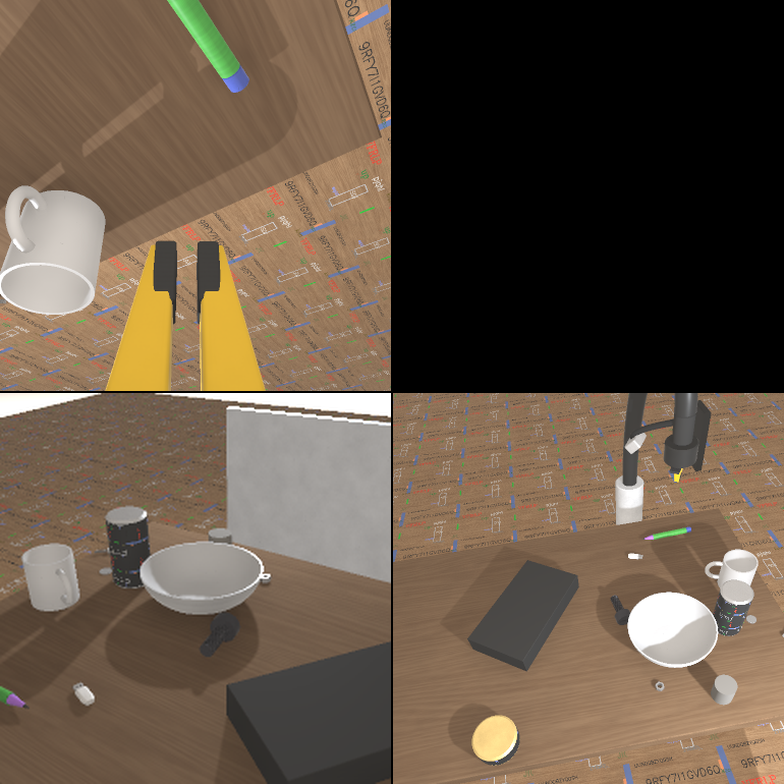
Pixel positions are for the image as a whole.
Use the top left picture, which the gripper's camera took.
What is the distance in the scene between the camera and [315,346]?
7.179 ft

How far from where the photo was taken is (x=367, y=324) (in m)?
2.038

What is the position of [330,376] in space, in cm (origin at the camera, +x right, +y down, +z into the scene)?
(84.2, 112.8, 249.0)

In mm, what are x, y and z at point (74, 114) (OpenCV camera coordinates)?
(-92, -62, 304)

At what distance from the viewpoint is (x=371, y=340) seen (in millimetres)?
2171

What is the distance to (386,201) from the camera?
140.7cm

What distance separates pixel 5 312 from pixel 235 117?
5.950 feet

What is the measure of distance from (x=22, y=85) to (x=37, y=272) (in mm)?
174

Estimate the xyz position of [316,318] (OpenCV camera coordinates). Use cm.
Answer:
(59.5, 60.5, 196.7)

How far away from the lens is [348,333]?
209.9cm

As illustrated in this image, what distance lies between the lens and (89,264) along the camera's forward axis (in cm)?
32.6

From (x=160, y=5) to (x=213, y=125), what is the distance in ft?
0.324

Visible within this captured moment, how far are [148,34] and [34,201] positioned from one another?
16.6cm

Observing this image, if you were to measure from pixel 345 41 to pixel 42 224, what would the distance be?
0.269 m

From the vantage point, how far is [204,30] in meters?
0.250

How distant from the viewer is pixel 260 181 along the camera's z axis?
362 millimetres

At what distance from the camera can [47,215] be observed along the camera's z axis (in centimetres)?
33.4

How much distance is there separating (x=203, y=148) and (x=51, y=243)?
14.4cm
